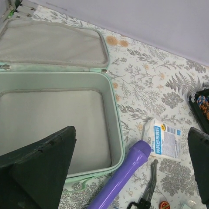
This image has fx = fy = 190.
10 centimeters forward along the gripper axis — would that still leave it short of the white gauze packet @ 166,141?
yes

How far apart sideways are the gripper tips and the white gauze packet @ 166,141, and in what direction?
9 centimeters right, more or less.

